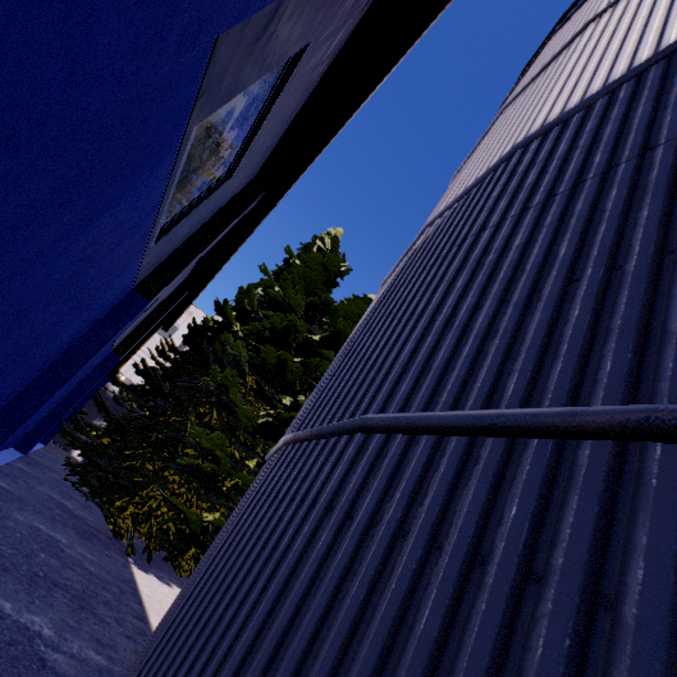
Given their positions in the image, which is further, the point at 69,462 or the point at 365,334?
the point at 69,462

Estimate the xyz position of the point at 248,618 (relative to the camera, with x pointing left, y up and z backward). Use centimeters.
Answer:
(41, -131, -193)

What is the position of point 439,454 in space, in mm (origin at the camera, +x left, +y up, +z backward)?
(-432, -491, -1707)

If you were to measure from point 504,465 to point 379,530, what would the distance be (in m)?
0.59

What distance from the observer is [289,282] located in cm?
1610

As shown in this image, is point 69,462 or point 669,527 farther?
point 69,462

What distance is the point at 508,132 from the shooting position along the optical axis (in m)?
4.80

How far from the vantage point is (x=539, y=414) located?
139cm

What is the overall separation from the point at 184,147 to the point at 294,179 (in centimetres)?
687

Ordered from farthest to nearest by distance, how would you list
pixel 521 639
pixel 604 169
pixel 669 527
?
pixel 604 169
pixel 521 639
pixel 669 527

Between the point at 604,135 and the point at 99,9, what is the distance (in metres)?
2.85

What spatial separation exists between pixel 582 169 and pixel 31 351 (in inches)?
318

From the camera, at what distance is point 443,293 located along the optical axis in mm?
2789

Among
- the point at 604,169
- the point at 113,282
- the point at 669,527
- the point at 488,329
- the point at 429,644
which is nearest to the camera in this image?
the point at 669,527

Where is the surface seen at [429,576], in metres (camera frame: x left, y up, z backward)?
(-0.30, -0.79, -1.34)

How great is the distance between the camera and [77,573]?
756cm

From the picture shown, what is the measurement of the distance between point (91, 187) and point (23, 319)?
8.16 ft

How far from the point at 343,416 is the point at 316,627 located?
1.35 m

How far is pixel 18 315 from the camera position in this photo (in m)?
5.12

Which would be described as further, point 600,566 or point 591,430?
point 591,430

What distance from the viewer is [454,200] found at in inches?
179

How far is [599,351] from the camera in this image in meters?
1.45

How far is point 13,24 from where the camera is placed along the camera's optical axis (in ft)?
4.18
